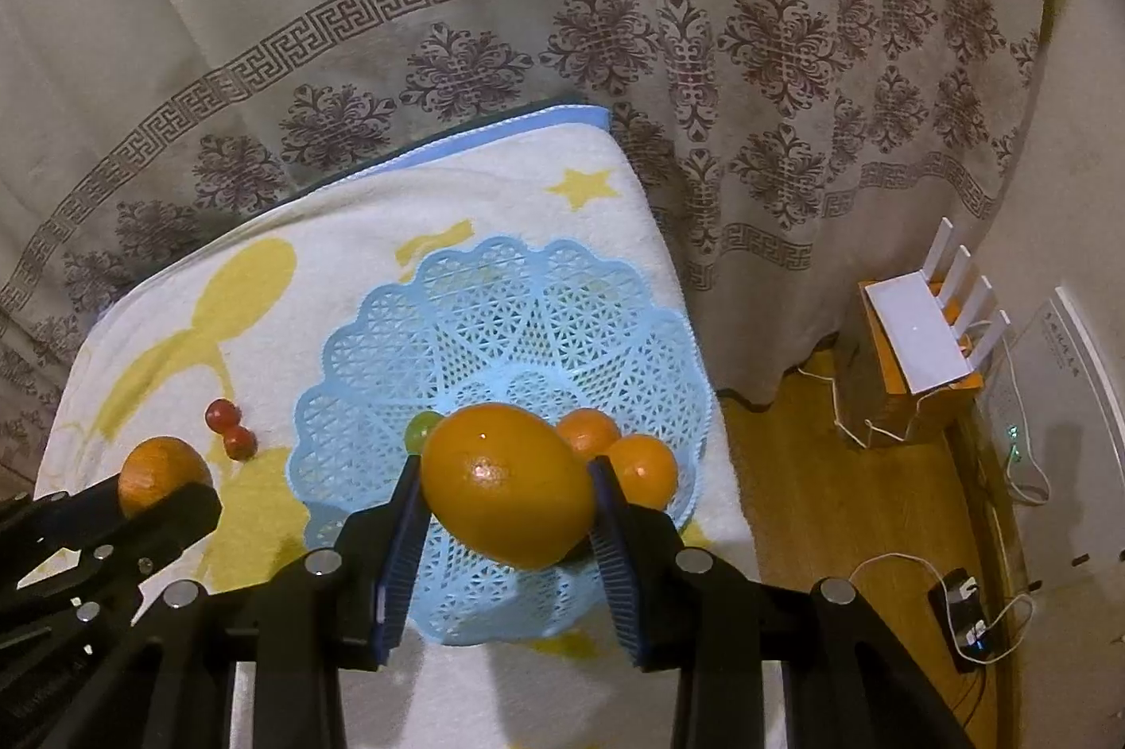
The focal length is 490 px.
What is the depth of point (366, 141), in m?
0.51
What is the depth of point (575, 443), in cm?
22.4
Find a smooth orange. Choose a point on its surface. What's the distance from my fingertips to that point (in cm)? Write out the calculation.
Where the fingertips would meet: at (508, 482), depth: about 12.9 cm
Smooth orange: at (506, 485), depth: about 10.0 cm
Ahead = object depth - fingertip depth = 10.0 - 12.9 = -2.9 cm
Right of the fingertips: about -0.1 cm
Down from the fingertips: about -0.8 cm
Distance = sqrt(ahead^2 + right^2 + down^2) = sqrt((-2.9)^2 + (-0.1)^2 + (-0.8)^2) = 3.0 cm
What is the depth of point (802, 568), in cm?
70.7
